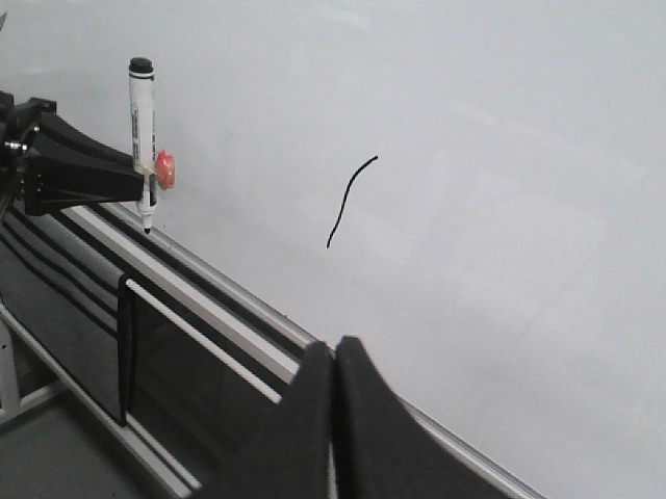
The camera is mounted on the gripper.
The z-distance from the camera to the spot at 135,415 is 81.0 cm.
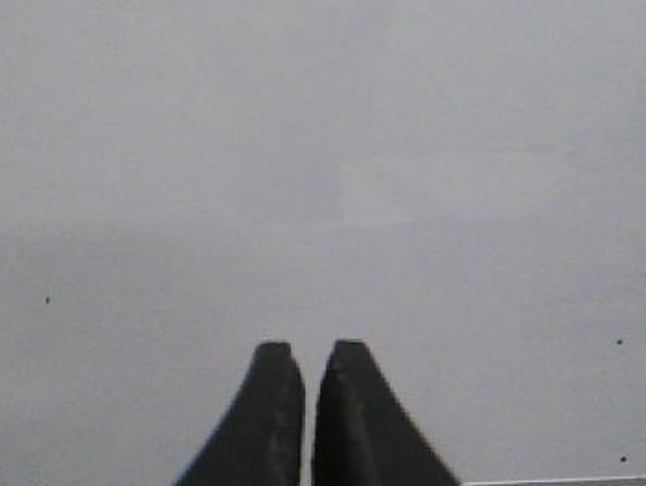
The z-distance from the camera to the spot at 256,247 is 27.7 cm.
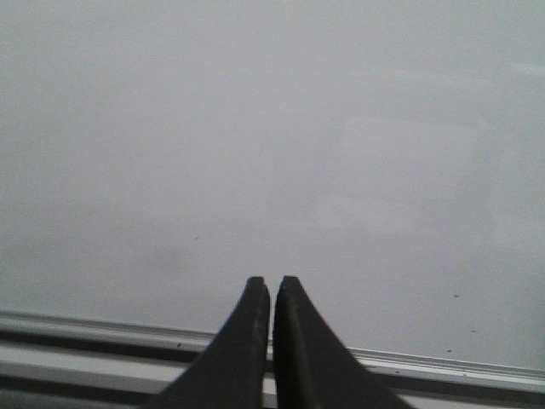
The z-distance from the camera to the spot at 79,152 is 26.5 cm.
